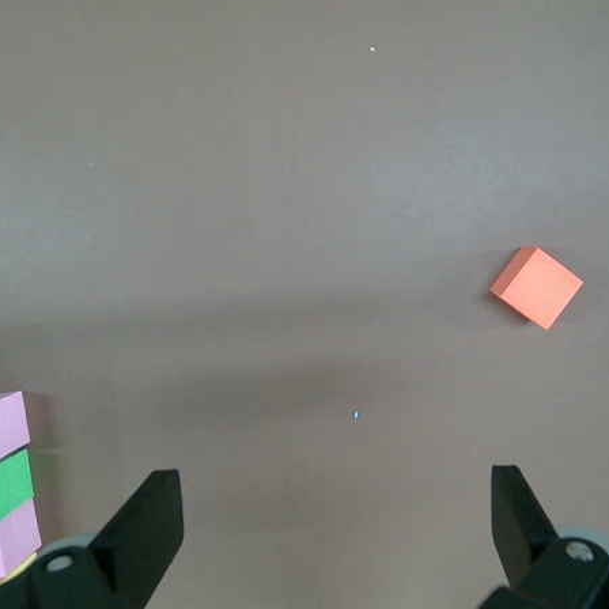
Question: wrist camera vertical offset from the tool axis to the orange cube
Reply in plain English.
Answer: That's 1.9 cm up, gripper frame.

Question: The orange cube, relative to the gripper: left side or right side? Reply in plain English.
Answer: Right, judging by the image.

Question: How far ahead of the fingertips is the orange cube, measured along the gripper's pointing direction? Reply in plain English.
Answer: 36.8 cm ahead.

